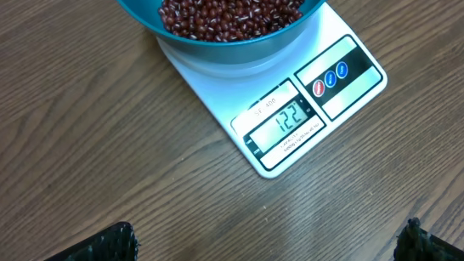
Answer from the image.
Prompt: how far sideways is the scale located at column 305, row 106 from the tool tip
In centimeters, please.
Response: 3.1 centimeters to the right

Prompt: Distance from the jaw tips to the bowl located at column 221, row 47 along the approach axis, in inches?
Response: 4.2 inches

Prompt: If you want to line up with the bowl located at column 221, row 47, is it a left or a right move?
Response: left

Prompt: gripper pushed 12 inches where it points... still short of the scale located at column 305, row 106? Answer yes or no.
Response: no

